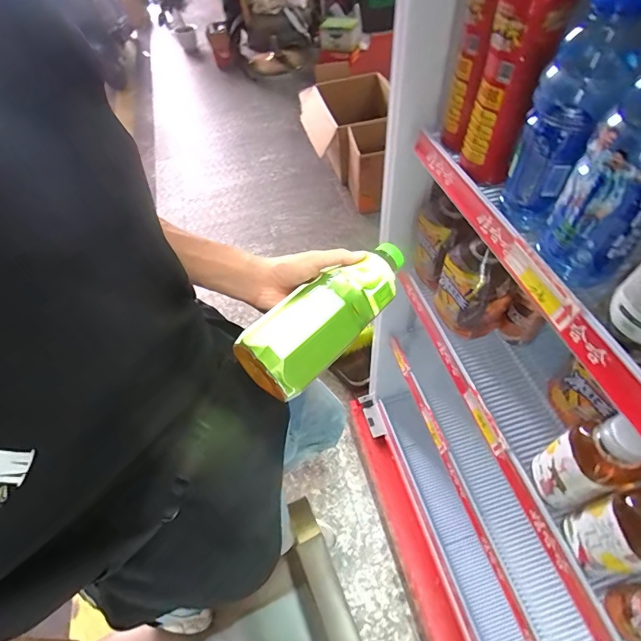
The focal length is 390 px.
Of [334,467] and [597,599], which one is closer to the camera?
[597,599]

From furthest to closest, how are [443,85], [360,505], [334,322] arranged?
1. [360,505]
2. [443,85]
3. [334,322]

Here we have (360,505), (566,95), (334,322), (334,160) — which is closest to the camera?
(566,95)

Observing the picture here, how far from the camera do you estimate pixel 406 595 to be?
3.972ft

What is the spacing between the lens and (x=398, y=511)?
1.14 metres

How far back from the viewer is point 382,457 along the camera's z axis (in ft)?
4.00

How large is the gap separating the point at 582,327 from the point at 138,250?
352 mm

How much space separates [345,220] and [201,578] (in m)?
2.10

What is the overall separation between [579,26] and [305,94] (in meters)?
2.63

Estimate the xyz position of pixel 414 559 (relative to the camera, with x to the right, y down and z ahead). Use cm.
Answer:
(25.3, 63.7, 109.0)

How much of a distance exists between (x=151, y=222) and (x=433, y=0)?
39.5 cm

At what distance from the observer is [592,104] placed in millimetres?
298

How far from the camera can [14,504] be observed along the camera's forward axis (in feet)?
0.67

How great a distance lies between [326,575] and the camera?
0.65 metres

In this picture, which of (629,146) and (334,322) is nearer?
(629,146)

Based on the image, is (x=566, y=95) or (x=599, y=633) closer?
(x=566, y=95)

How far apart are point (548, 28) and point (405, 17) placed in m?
0.18

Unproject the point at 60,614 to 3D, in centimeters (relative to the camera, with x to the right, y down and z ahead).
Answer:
(-85.8, 96.3, 136.0)

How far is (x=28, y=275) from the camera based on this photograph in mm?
218

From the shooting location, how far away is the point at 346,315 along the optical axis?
1.388 ft

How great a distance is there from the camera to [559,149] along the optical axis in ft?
1.08

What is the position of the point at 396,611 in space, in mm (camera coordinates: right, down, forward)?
(222, 847, 1200)

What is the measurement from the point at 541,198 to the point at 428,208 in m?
0.25
